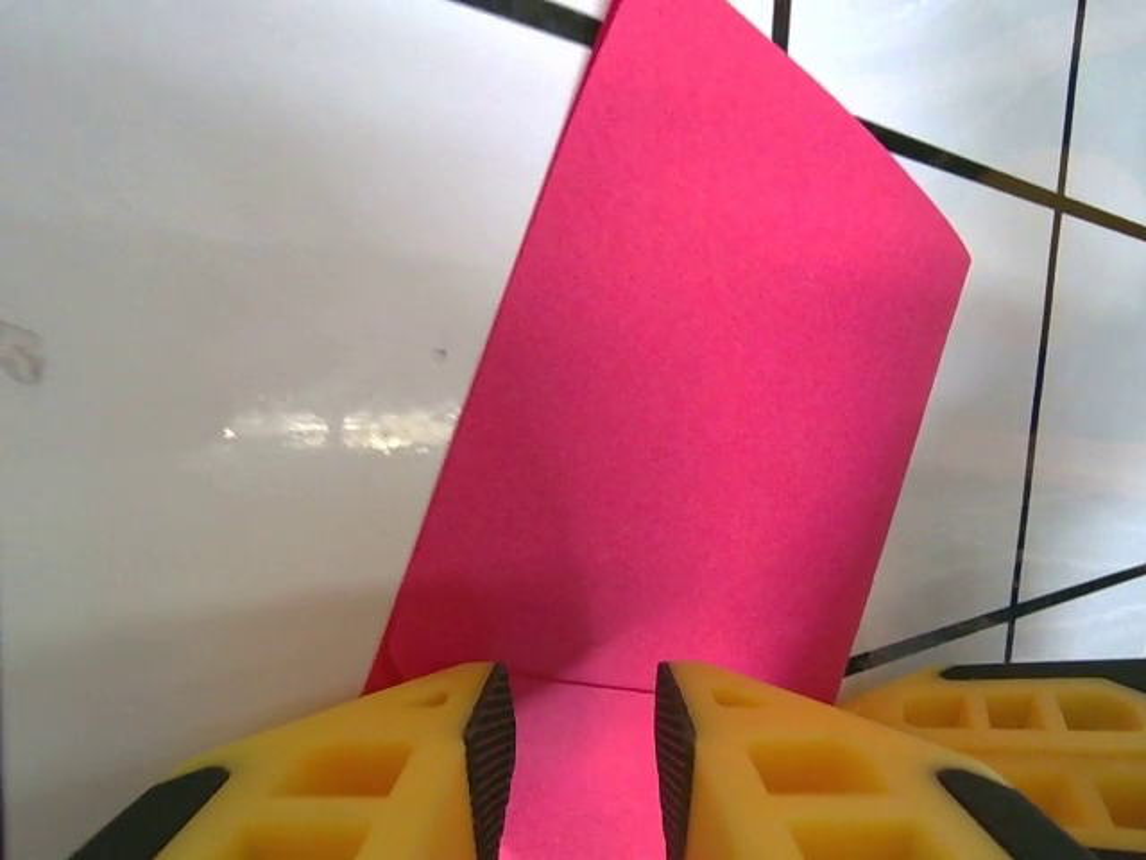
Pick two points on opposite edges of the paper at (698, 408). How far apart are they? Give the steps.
True span ≈ 10.1 cm
Edges: (602, 685), (812, 81)
Span in the image = √((812 − 602)² + (685 − 81)²) = 639 px
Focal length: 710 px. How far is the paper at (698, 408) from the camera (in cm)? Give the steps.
Depth = focal length × true span / span in the image = 710 × 10.1 / 639 = 11.2 cm
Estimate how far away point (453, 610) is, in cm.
9.0
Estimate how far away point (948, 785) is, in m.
0.061
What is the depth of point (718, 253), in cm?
10.8
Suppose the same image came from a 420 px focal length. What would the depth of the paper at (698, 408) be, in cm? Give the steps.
Depth = focal length × true span / span in the image = 420 × 10.1 / 639 = 6.6 cm
